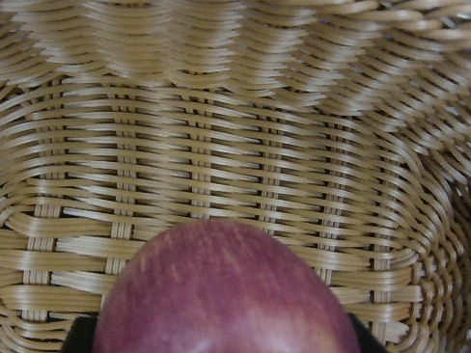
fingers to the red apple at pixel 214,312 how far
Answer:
4.8 cm, roughly.
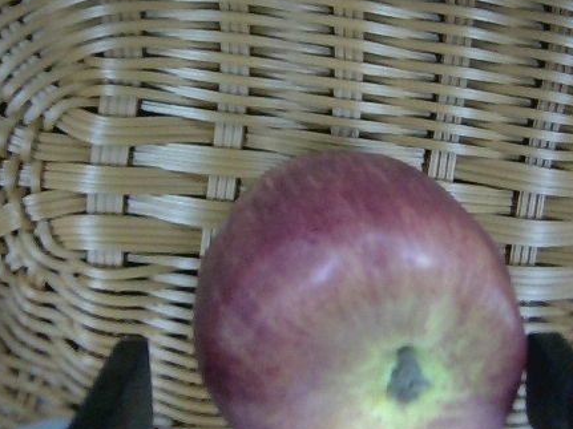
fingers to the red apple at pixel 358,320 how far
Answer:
4.2 cm, roughly.
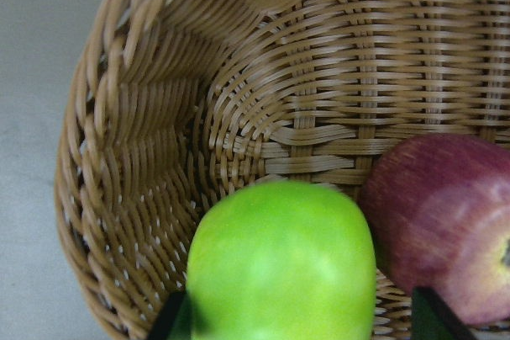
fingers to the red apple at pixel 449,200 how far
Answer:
7.1 cm, roughly.
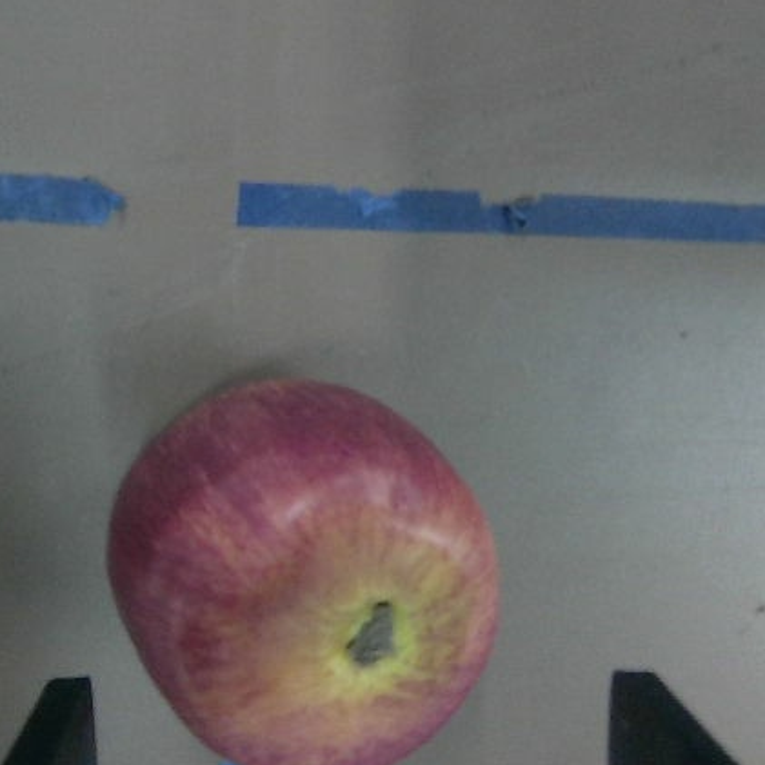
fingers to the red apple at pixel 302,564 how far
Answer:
3.2 cm, roughly.
